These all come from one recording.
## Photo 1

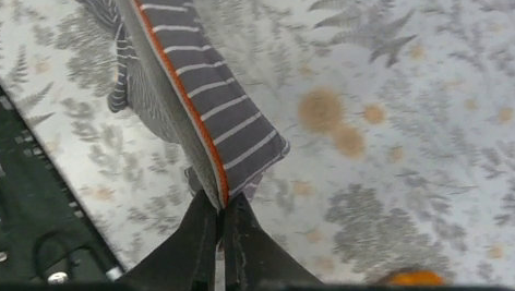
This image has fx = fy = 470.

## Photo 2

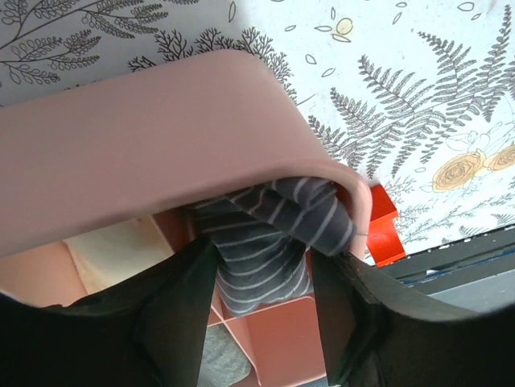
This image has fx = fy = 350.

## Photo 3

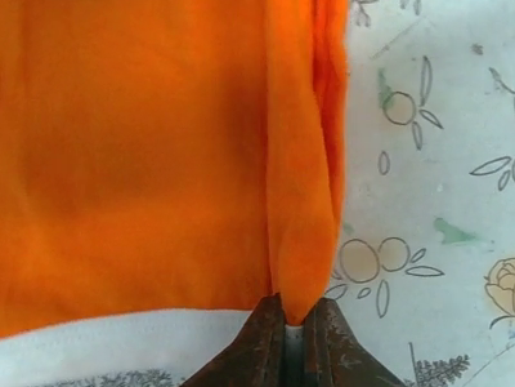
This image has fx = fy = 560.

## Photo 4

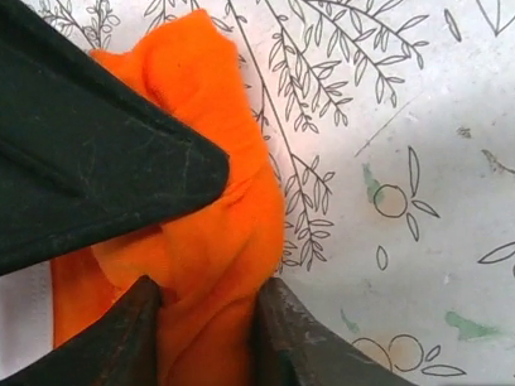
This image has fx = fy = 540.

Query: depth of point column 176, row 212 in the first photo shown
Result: 43.1 cm.
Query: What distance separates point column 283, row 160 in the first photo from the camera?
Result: 45.7 cm.
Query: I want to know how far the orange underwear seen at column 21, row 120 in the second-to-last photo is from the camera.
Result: 17.1 cm.
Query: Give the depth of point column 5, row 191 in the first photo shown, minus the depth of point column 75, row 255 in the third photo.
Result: 22.5 cm.
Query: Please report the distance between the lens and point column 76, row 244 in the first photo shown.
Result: 41.0 cm.
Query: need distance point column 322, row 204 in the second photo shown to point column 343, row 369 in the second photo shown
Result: 4.3 cm.
